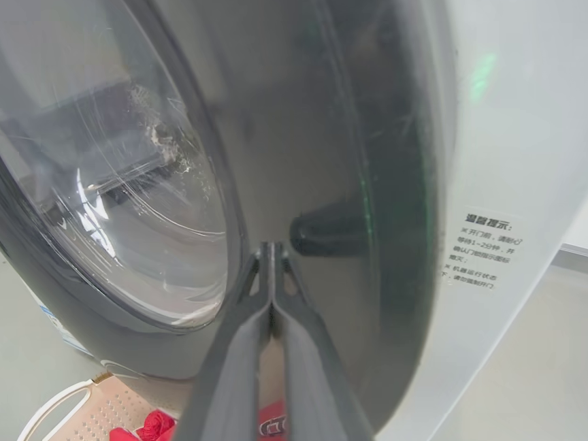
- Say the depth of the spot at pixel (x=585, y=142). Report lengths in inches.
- The camera is 4.9 in from the spot at pixel (x=585, y=142).
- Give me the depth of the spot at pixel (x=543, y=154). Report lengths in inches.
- The depth is 5.2 in.
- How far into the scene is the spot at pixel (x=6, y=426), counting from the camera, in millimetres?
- Depth: 438 mm.
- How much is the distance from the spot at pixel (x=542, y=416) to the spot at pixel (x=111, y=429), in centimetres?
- 66.7 cm
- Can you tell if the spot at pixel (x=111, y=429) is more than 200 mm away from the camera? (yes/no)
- yes
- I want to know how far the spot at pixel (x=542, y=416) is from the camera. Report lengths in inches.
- 22.5 in from the camera.
